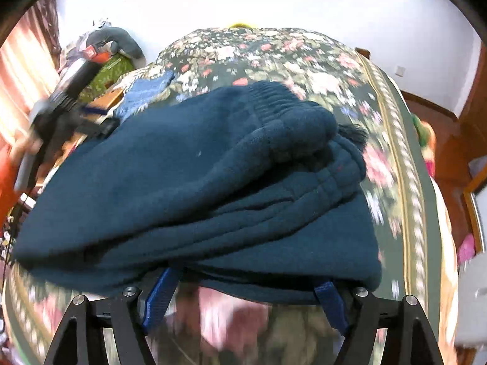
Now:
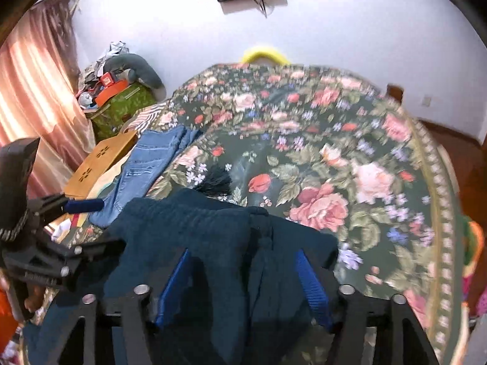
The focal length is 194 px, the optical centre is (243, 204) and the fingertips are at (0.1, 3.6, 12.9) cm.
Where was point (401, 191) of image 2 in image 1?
[348, 89]
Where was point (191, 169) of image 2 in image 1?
[184, 87]
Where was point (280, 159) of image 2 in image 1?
[254, 70]
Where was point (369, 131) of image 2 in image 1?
[324, 61]
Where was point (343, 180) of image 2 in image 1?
[300, 79]
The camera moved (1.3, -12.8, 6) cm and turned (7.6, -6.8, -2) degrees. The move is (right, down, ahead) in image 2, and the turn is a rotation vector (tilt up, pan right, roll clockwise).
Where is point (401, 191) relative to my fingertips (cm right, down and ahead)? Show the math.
In image 1: (348, 89)
Lens distortion: too large to triangulate
Estimated depth ≈ 17.1 cm
Right of the camera ≈ 18.6 cm
Down from the camera ≈ -1.5 cm
Offset = (right, down, depth) - fingertips = (18.6, -1.5, 17.1) - (0.1, 3.6, 12.9) = (18.5, -5.1, 4.2) cm
Is that point where the fingertips would close? no
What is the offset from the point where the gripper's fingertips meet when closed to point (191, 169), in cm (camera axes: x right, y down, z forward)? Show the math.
In image 1: (184, 87)
Lens distortion: too large to triangulate
Estimated depth ≈ 25.7 cm
Right of the camera ≈ -7.1 cm
Down from the camera ≈ -4.8 cm
Offset = (right, down, depth) - fingertips = (-7.1, -4.8, 25.7) - (0.1, 3.6, 12.9) = (-7.2, -8.4, 12.8) cm
Is that point where the fingertips would close? no
